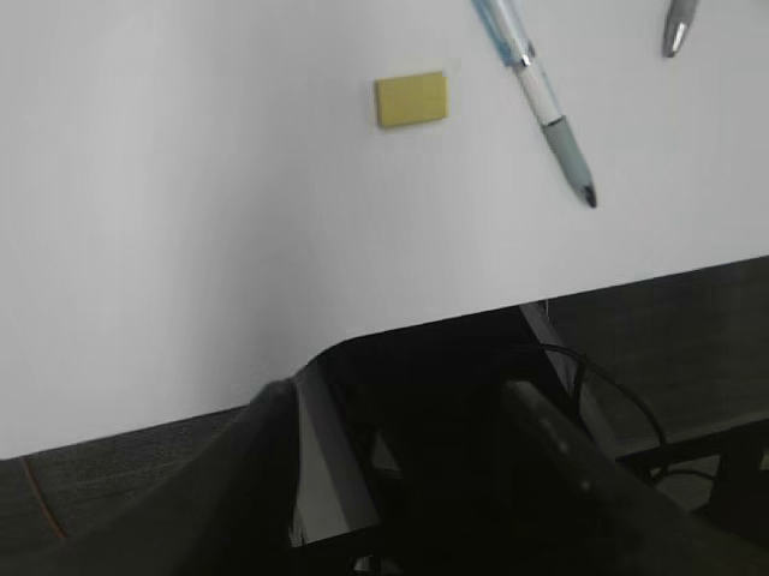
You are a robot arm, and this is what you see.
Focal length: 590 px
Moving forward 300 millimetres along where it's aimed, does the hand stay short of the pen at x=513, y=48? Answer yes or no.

No

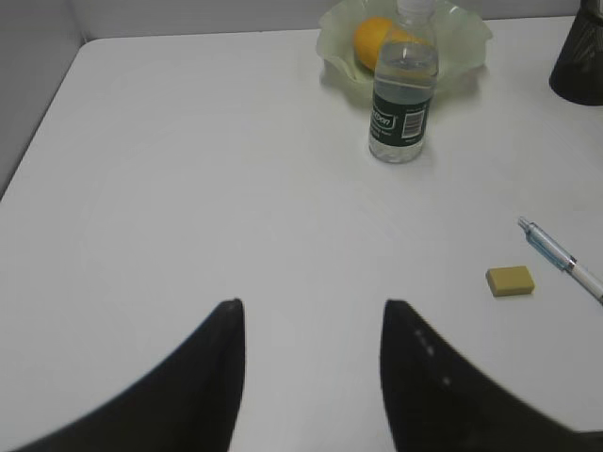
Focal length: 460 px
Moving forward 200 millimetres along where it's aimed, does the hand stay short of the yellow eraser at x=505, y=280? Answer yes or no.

Yes

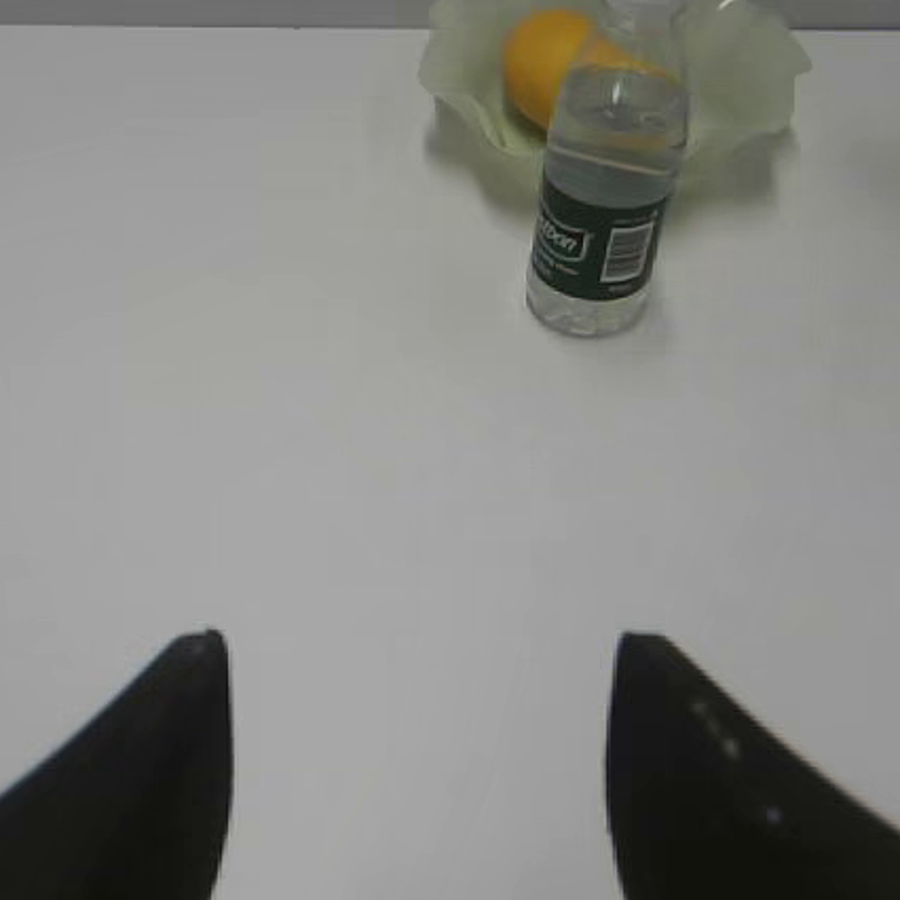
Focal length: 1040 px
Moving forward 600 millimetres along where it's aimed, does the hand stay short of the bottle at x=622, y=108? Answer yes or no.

No

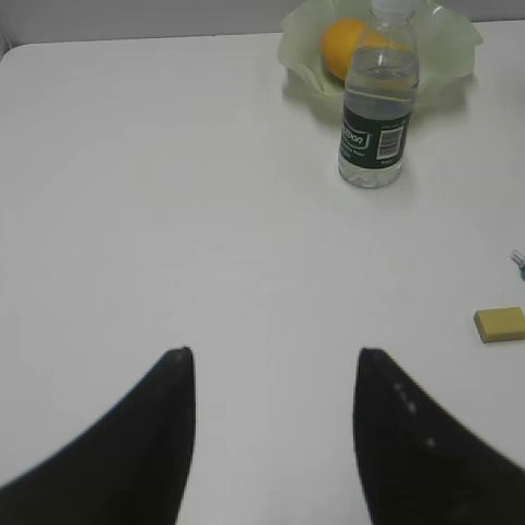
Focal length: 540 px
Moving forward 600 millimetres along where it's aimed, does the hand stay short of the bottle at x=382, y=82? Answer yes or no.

No

